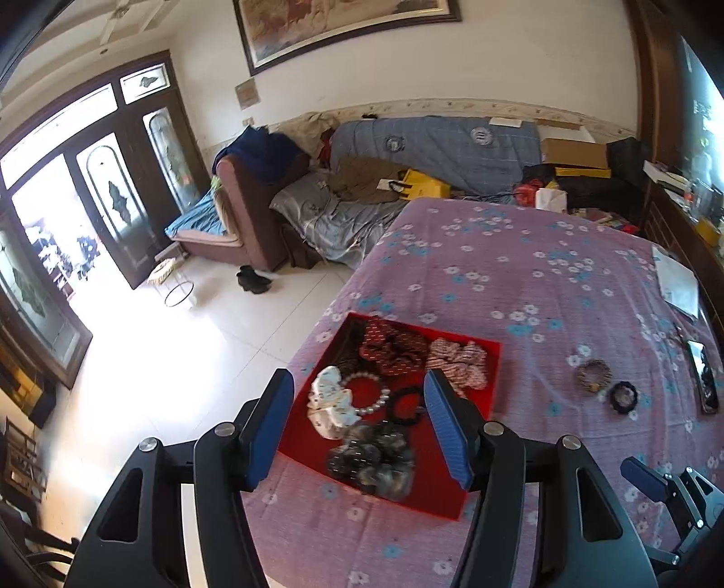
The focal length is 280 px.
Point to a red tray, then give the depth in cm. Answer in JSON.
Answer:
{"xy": [434, 480], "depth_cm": 26.0}

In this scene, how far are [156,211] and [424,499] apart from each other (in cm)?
369.6

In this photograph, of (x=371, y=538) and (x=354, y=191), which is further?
(x=354, y=191)

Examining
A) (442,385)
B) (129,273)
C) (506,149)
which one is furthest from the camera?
(129,273)

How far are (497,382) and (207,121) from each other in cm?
375.3

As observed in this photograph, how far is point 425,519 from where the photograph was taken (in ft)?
0.750

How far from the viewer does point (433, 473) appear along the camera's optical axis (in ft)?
0.876

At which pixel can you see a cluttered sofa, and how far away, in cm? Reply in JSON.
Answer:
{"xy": [430, 149], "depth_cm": 150.2}

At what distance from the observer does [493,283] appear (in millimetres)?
470

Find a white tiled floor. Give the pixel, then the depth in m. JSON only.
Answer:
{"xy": [180, 362], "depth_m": 1.540}

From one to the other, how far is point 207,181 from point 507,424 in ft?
13.036

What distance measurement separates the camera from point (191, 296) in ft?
6.818

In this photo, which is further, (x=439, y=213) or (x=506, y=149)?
(x=506, y=149)

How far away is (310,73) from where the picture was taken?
1.683 metres

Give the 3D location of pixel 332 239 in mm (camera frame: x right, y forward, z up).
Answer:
(-159, 1548, 358)

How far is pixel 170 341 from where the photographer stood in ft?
5.640

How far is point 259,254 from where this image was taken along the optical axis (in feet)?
6.193

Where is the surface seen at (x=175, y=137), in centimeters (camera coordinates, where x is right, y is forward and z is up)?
(-230.7, 244.7, 206.2)

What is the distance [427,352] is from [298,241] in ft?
5.348

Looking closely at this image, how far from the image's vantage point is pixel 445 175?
151.1 cm
